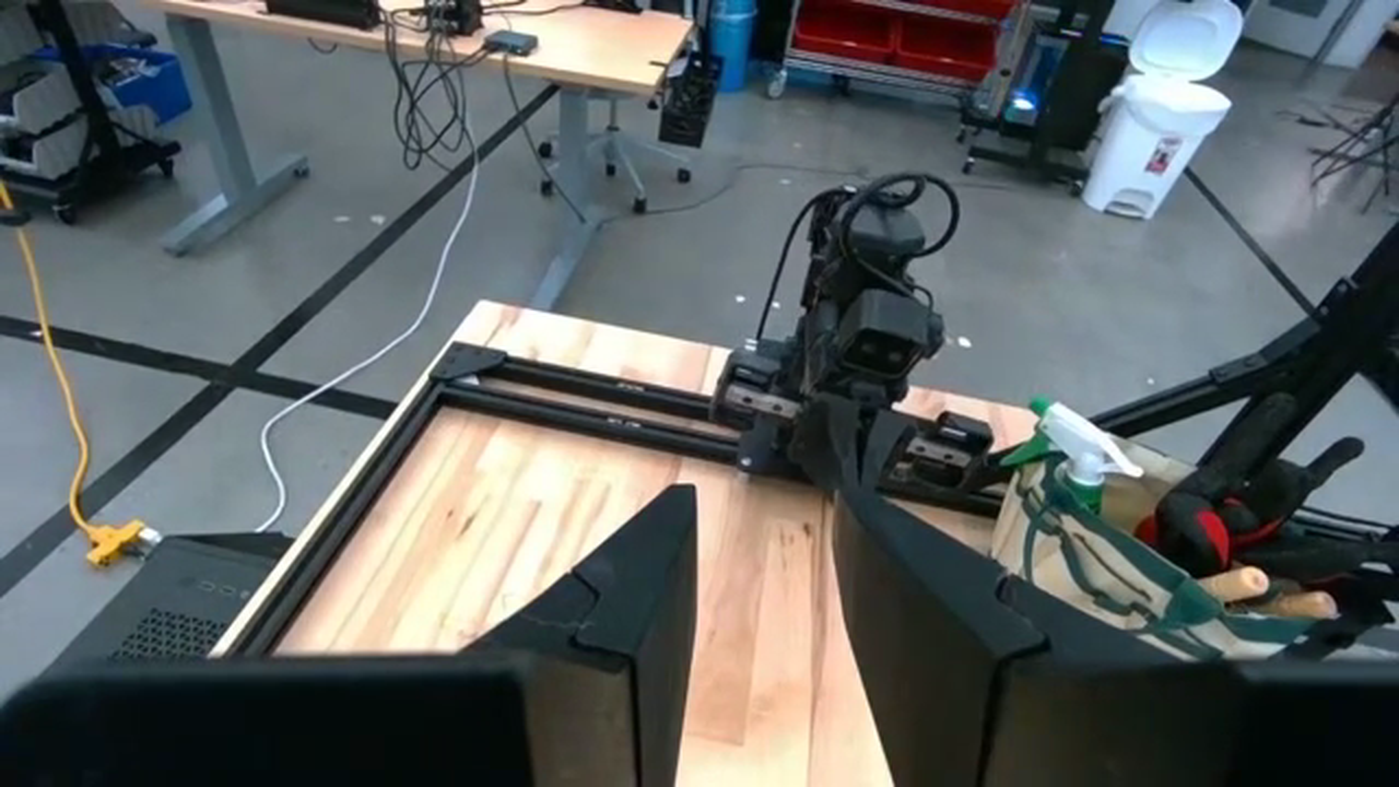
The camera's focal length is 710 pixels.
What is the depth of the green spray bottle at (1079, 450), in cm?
54.4
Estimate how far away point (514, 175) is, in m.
2.960
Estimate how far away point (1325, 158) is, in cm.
447.5
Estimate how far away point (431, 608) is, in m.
0.541
